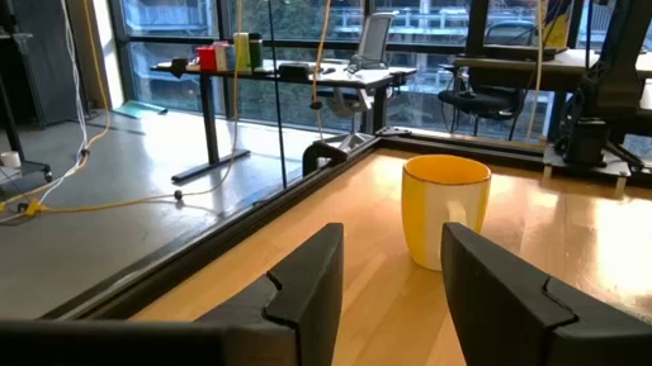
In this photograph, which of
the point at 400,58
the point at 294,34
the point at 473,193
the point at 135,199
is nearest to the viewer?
the point at 473,193

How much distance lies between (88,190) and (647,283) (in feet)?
10.027

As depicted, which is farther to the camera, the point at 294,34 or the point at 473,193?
the point at 294,34

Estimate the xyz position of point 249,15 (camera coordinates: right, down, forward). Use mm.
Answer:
(-670, -1469, 3580)

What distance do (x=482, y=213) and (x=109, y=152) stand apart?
12.132 feet

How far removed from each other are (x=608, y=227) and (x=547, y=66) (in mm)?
578

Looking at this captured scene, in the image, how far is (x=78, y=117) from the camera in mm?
4370

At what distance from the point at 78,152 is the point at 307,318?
4.003 meters

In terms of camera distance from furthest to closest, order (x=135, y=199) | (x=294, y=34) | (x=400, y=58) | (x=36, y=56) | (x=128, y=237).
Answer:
(x=36, y=56)
(x=294, y=34)
(x=400, y=58)
(x=135, y=199)
(x=128, y=237)

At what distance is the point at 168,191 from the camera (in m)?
2.767

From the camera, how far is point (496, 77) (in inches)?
41.09

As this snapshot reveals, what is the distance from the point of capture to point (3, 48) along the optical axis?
12.007ft

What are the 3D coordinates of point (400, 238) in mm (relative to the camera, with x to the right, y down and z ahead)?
(88, 66, 485)

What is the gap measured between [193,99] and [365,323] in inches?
167.55

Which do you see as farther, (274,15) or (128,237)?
(274,15)

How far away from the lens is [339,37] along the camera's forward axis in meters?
3.297

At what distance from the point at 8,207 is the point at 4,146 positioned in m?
1.145

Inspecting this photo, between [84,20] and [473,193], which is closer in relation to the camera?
[473,193]

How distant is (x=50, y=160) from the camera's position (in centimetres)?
332.0

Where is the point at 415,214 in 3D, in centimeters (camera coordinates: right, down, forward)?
(8.8, 3.1, 40.0)

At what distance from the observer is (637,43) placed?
21.64 inches

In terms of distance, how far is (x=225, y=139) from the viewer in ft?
11.903

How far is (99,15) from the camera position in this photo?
13.578ft
